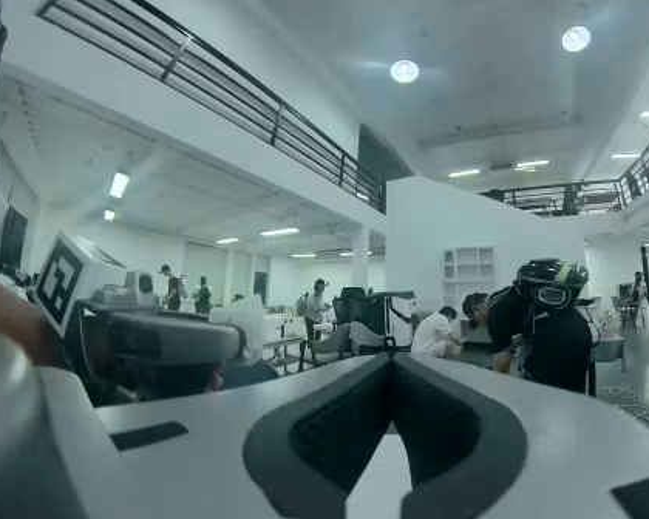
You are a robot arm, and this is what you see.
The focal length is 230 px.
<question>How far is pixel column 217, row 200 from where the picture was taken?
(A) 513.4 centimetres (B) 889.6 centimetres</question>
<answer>A</answer>
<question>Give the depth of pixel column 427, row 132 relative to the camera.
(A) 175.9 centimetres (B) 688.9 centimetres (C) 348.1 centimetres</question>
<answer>B</answer>
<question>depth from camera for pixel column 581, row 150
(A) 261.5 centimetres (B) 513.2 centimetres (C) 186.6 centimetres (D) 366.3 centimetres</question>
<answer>B</answer>
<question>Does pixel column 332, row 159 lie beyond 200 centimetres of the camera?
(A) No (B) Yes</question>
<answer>B</answer>
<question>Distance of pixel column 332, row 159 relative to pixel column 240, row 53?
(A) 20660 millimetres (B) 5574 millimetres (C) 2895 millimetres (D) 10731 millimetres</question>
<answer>C</answer>
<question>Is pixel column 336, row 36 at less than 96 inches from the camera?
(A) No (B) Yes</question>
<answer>A</answer>
